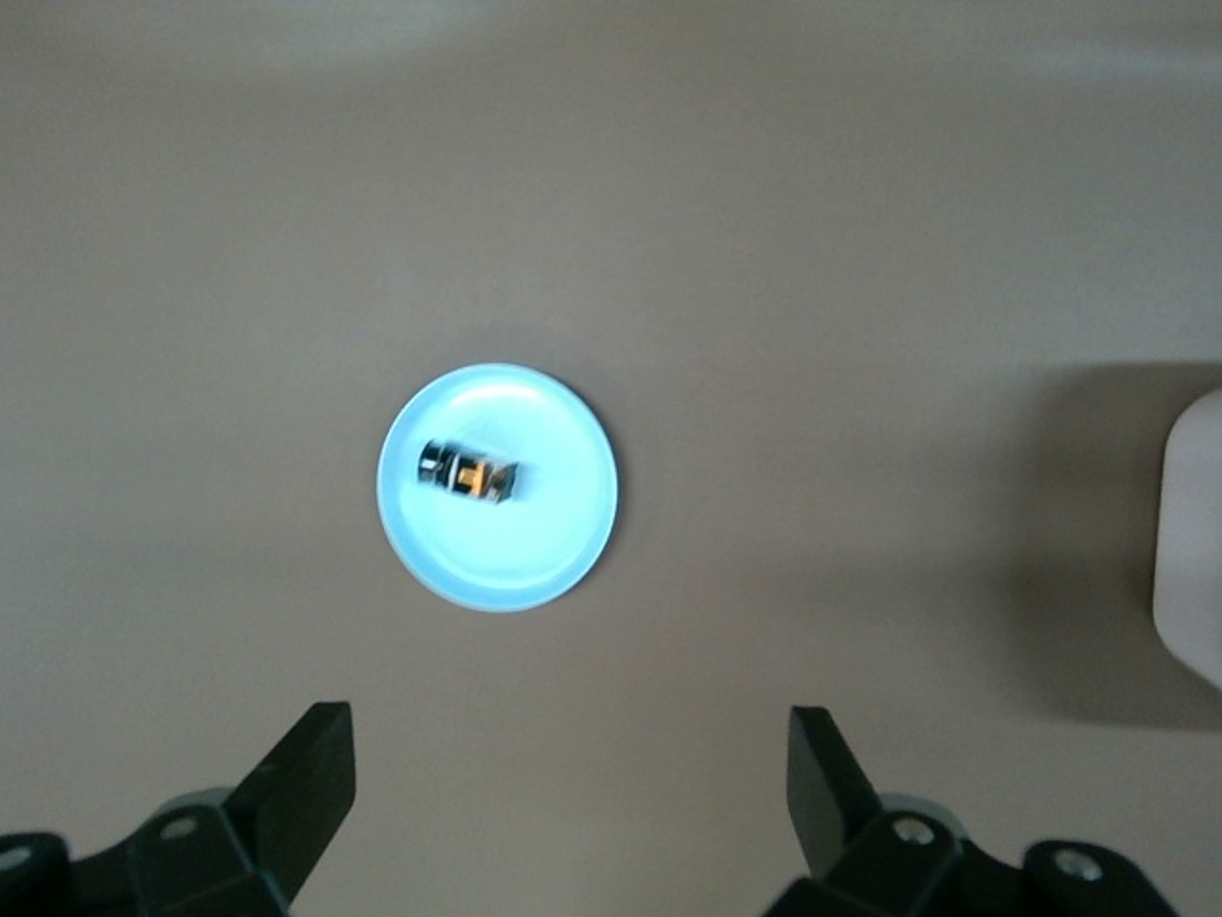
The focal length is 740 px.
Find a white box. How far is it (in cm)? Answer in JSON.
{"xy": [1194, 545], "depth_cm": 44.8}
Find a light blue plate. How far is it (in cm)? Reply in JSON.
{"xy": [506, 558], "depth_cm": 57.0}
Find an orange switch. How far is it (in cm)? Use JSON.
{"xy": [472, 472], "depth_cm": 53.7}
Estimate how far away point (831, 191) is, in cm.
51.6
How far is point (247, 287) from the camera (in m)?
0.582
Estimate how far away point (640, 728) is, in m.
0.574
